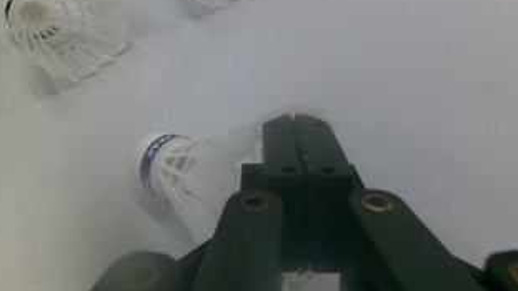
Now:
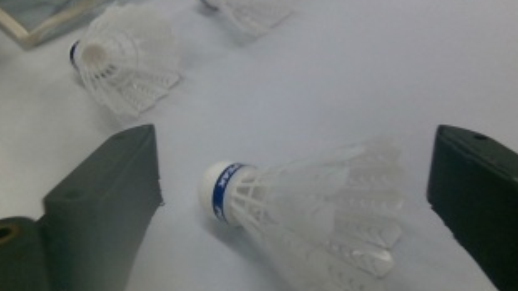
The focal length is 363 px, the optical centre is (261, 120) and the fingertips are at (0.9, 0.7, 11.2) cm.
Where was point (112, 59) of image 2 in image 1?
[55, 19]
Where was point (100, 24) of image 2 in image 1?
out of view
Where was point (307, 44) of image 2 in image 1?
[265, 22]
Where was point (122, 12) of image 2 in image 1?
out of view
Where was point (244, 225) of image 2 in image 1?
[169, 197]
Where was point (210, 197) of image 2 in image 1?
[138, 167]
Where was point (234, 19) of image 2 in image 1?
out of view
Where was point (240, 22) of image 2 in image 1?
out of view
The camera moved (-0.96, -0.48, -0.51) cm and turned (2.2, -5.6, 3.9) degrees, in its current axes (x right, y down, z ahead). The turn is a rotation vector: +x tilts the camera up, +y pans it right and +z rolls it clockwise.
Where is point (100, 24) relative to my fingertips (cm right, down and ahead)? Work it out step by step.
Same point in image 1: out of view, so can't triangulate
Estimated depth ≈ 20.7 cm
Right of the camera = (x − centre x) × depth ÷ focal length = (100 − 261) × 20.7 ÷ 363 = -9.2 cm
Down from the camera = (y − centre y) × depth ÷ focal length = (24 − 120) × 20.7 ÷ 363 = -5.5 cm
From the fingertips = (right, down, depth) − fingertips = (-9.2, -5.5, 20.7) − (0.9, 0.7, 11.2) = (-10.1, -6.2, 9.5) cm
Would closing now pinch that exact spot? no
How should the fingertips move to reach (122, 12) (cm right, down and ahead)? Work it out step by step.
Same point in image 1: out of view, so can't triangulate
Estimated depth ≈ 20.8 cm
Right of the camera = (x − centre x) × depth ÷ focal length = (122 − 261) × 20.8 ÷ 363 = -8.0 cm
Down from the camera = (y − centre y) × depth ÷ focal length = (12 − 120) × 20.8 ÷ 363 = -6.2 cm
From the fingertips = (right, down, depth) − fingertips = (-8.0, -6.2, 20.8) − (0.9, 0.7, 11.2) = (-8.9, -6.9, 9.6) cm
Would closing now pinch that exact spot? no
